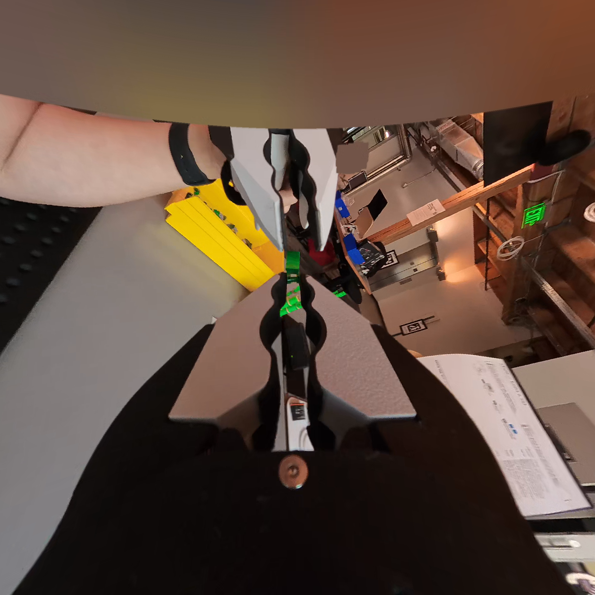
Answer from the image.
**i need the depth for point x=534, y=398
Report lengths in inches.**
I'd say 138 in.

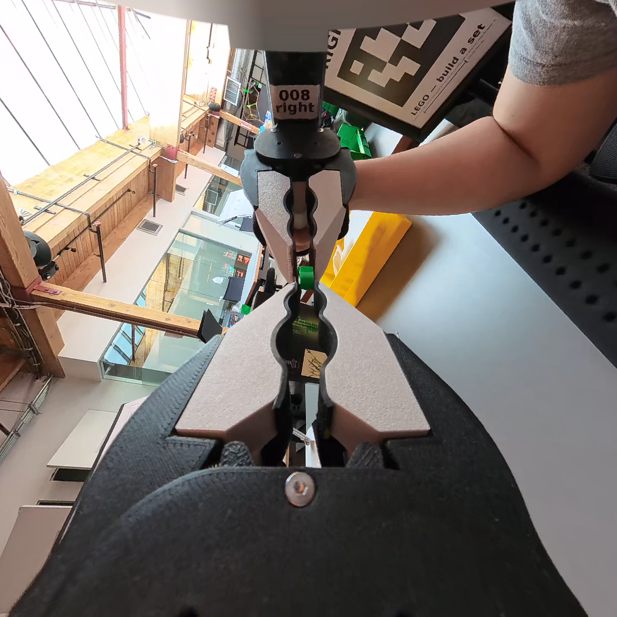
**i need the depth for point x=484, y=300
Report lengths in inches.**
I'd say 15 in.

